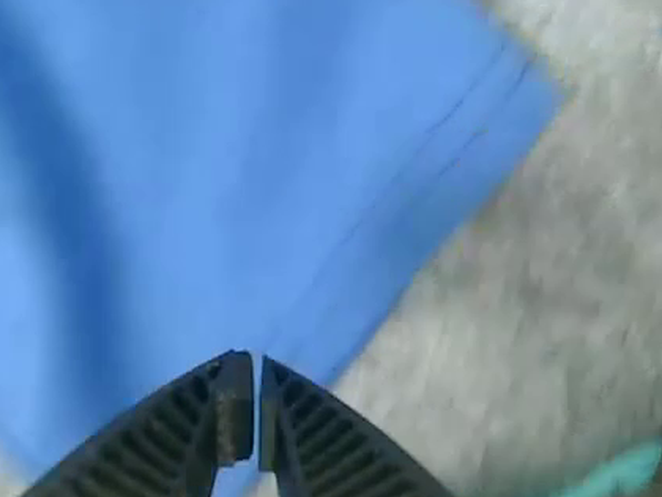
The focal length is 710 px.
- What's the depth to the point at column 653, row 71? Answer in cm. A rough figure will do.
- Approximately 18 cm
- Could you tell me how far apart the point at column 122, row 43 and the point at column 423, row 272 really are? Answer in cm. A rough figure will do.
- Approximately 9 cm
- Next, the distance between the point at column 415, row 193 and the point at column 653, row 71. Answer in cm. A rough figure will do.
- Approximately 7 cm
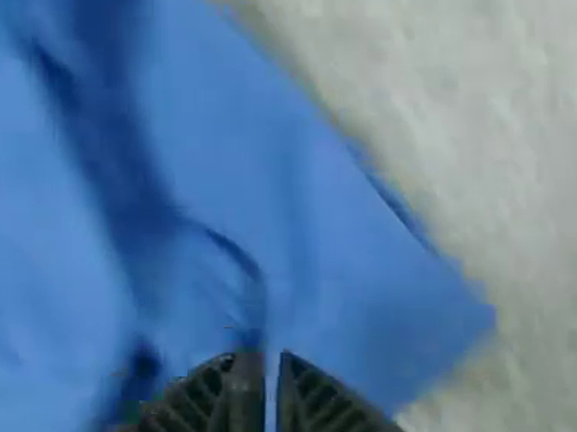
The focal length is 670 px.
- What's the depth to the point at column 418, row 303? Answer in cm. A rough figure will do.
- Approximately 20 cm
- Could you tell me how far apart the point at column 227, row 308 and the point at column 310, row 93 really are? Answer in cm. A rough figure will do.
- Approximately 7 cm
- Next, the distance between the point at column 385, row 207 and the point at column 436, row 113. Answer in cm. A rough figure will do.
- Approximately 3 cm
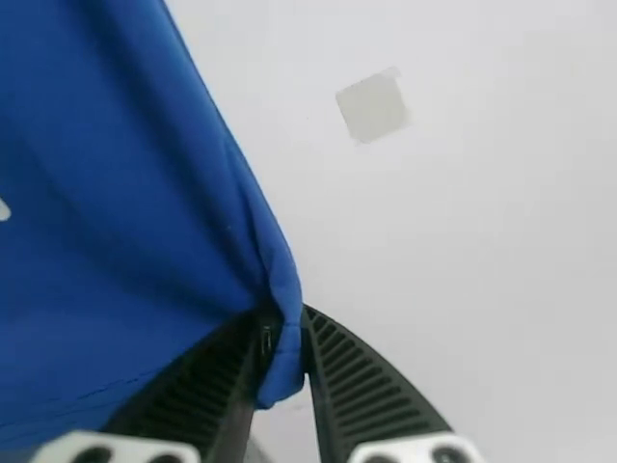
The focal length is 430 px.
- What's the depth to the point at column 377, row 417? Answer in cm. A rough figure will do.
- Approximately 8 cm
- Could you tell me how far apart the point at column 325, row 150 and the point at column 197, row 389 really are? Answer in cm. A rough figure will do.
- Approximately 21 cm
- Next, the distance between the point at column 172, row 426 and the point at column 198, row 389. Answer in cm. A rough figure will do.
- Approximately 1 cm
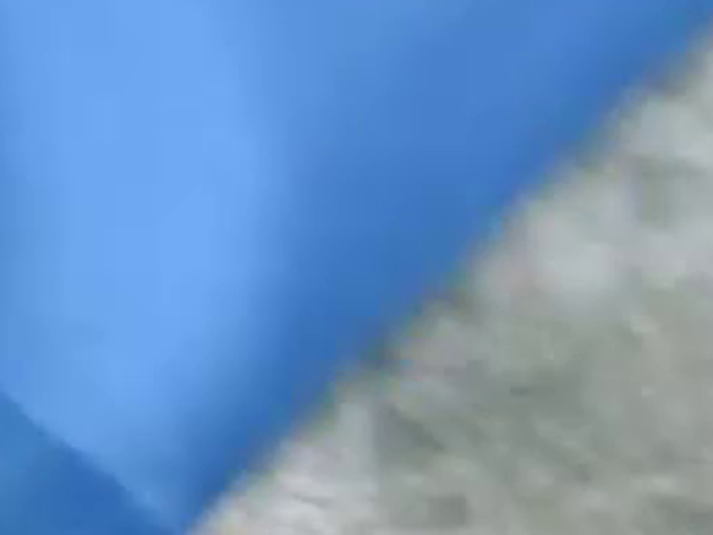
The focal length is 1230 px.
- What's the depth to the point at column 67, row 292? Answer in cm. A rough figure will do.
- Approximately 13 cm
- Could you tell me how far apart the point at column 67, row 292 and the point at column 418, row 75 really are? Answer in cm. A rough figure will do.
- Approximately 4 cm
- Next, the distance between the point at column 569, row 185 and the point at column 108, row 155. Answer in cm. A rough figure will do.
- Approximately 4 cm
